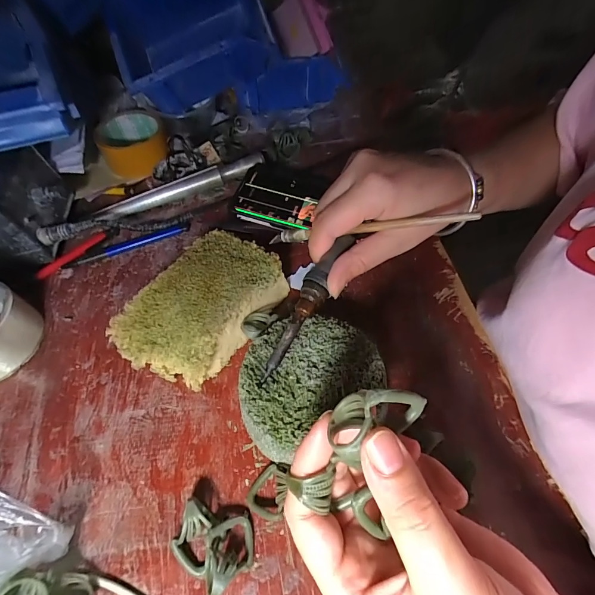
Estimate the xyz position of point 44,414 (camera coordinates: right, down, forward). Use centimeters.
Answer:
(-20.6, 9.5, 27.7)

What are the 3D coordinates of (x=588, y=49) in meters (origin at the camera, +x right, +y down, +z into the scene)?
(1.358, -1.160, 1.588)

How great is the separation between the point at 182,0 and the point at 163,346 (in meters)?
0.54

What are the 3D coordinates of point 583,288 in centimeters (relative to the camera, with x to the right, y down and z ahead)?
(15.2, -0.5, 18.0)

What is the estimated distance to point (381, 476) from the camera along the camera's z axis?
0.13 m

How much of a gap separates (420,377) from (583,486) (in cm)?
11.7

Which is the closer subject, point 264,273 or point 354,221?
point 354,221

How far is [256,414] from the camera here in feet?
0.74

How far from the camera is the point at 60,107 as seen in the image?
308mm

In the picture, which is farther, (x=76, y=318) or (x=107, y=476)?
(x=76, y=318)

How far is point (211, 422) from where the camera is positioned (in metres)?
0.26

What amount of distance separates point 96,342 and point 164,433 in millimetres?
115

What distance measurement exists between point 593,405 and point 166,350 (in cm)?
26.7

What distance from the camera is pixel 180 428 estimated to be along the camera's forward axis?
264 mm

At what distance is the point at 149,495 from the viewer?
0.24 m

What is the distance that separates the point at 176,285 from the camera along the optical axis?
29.1cm

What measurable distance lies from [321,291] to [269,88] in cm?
40.9

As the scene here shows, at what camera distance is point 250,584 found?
20.6 centimetres

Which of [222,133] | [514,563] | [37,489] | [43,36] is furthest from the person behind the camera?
[222,133]

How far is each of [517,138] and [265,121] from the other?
327mm

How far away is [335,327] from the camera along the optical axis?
25.5cm

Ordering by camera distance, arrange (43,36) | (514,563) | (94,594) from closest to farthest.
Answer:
(514,563) < (94,594) < (43,36)

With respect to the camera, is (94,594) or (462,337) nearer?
(94,594)
